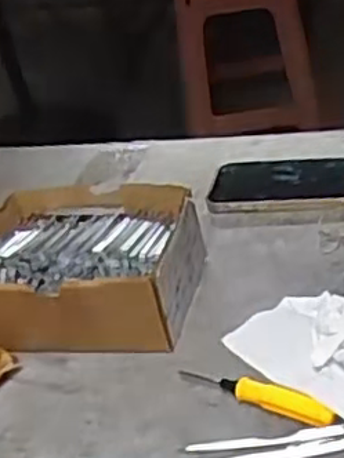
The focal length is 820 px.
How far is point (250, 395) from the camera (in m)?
0.534
